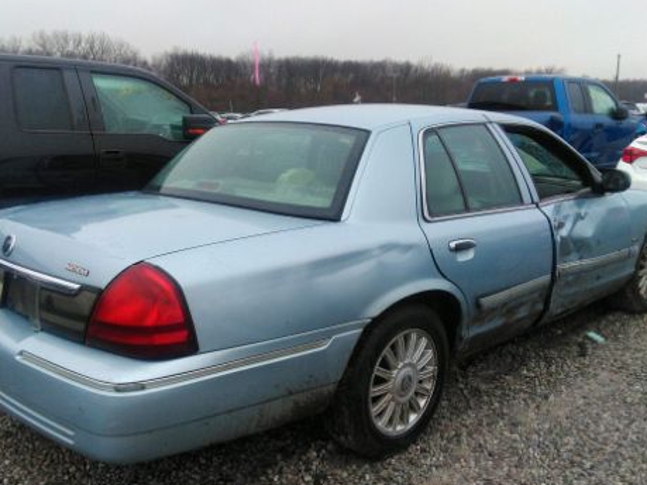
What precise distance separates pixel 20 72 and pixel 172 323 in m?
3.29

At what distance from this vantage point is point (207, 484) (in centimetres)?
261

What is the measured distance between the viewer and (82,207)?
2892 mm

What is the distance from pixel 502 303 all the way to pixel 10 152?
3256 millimetres

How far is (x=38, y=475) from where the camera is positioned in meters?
2.61

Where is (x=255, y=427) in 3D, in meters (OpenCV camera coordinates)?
(-0.24, 0.67, 2.33)

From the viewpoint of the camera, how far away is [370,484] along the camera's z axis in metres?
2.65

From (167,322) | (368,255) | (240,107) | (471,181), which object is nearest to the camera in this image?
(167,322)

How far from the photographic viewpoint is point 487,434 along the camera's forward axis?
3.06m

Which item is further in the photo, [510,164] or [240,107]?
[240,107]

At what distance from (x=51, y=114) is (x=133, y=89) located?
0.78m

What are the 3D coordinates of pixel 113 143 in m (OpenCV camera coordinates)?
(-1.57, -0.74, 4.89)

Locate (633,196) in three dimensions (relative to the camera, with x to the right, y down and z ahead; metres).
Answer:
(2.12, -0.31, 4.50)

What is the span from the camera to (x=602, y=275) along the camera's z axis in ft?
13.4

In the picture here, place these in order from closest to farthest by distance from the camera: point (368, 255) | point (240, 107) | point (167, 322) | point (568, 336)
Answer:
point (167, 322)
point (368, 255)
point (568, 336)
point (240, 107)

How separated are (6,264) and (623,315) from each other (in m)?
4.11

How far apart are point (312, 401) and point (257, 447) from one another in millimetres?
596

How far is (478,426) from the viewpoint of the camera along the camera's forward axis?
10.3 feet

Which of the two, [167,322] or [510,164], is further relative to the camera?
[510,164]

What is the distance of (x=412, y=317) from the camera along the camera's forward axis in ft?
9.02

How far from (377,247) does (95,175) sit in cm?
292

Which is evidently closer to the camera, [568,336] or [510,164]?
[510,164]

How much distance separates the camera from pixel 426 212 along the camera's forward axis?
290 cm
